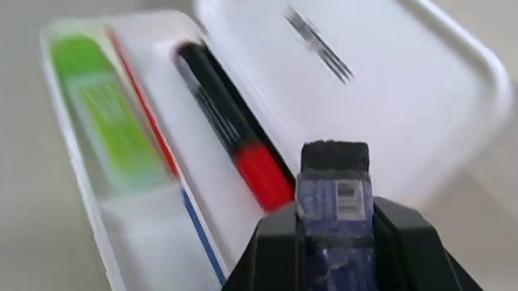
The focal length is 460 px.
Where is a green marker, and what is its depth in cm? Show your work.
Pixel: (131, 164)
Edge pixels: (83, 125), (128, 101)
Apparent size = √((128 − 83)² + (125 − 101)²) = 51 px
Physical size ≈ 2.5 cm
Distance from the camera = focal length × physical size / apparent size = 460 × 2.5 / 51 = 22.5 cm
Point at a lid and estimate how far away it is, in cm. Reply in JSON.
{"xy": [337, 53], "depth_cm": 21.9}
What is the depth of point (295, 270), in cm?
6.7
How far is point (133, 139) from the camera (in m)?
0.223
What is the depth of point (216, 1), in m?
0.286
